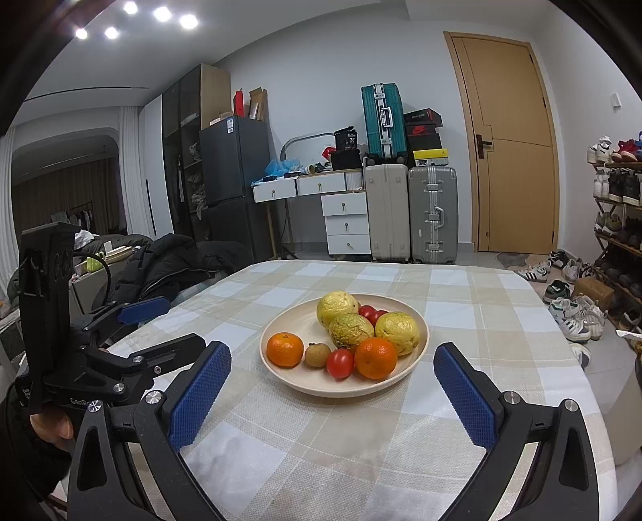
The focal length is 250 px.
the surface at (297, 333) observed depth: 34.1 cm
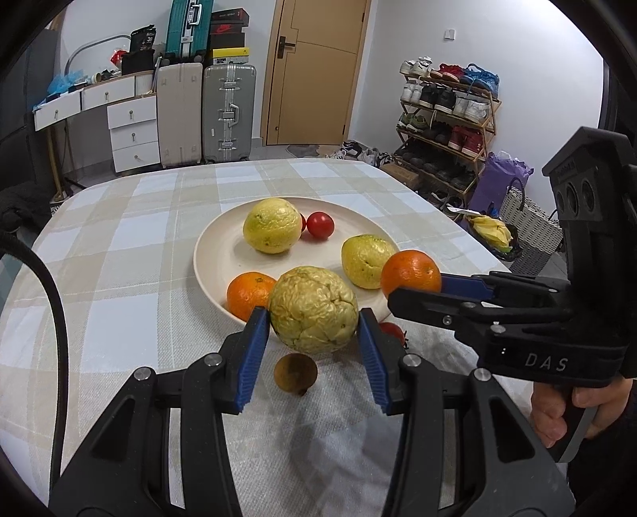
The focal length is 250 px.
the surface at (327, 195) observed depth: 42.9 cm
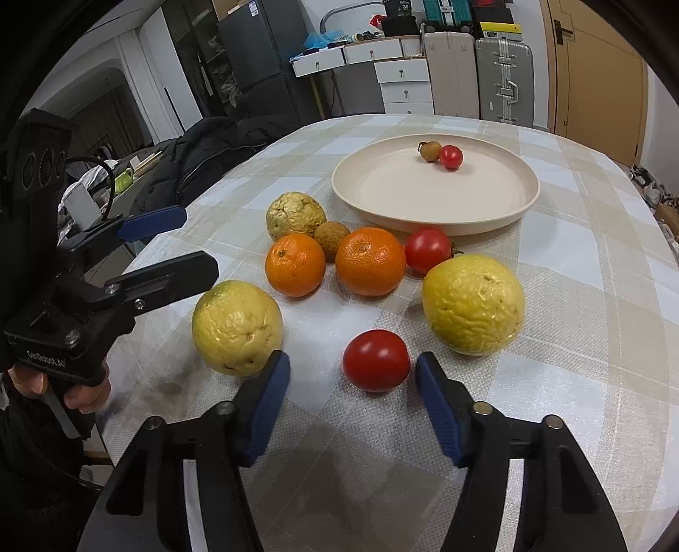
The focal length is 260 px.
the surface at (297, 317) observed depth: 17.6 cm
